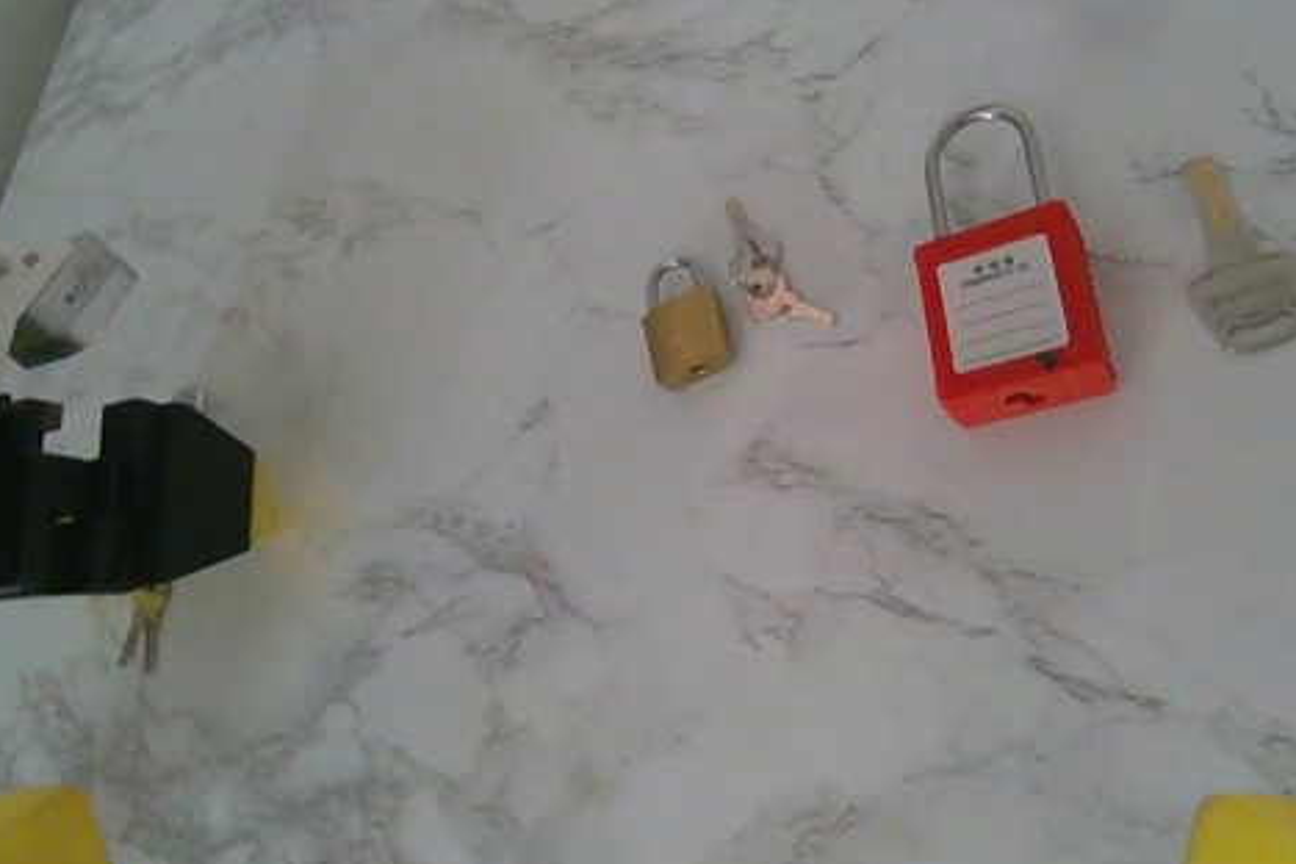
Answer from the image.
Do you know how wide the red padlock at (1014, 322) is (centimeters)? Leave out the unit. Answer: 3.9
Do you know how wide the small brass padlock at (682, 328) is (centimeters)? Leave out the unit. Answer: 2.4
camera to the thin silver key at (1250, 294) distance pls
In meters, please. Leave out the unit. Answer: 0.249
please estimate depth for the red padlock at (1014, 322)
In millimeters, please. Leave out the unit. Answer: 258
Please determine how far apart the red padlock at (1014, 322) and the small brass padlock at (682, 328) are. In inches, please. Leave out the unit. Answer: 4.0
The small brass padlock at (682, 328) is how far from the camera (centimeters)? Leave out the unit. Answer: 32.5
